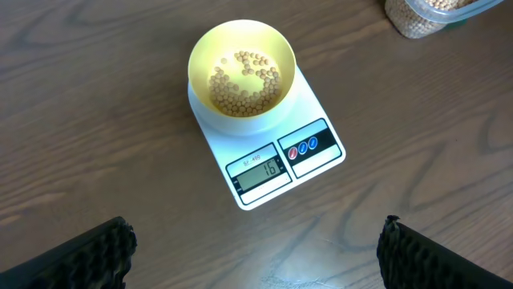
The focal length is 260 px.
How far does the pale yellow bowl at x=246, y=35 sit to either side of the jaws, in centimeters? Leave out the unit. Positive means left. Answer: 1.4
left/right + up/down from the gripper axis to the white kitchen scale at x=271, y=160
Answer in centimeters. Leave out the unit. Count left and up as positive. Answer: [-1.6, -8.8]
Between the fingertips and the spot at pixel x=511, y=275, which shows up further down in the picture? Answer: the spot at pixel x=511, y=275
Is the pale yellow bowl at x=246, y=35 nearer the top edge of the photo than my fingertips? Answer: yes
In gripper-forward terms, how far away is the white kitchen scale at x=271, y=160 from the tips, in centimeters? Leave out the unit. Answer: 21.3
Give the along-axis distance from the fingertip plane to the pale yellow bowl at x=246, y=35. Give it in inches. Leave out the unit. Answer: 10.5
